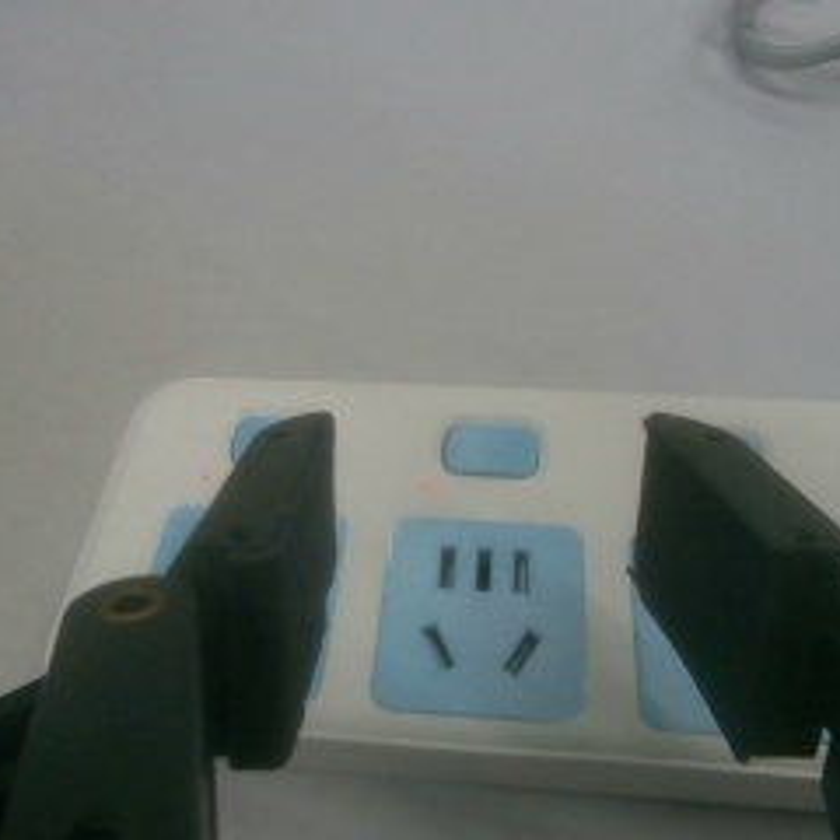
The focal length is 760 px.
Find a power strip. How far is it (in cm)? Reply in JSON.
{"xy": [502, 677], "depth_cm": 12.2}
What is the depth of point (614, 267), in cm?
21.5
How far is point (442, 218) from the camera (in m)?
0.23
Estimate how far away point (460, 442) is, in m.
0.15
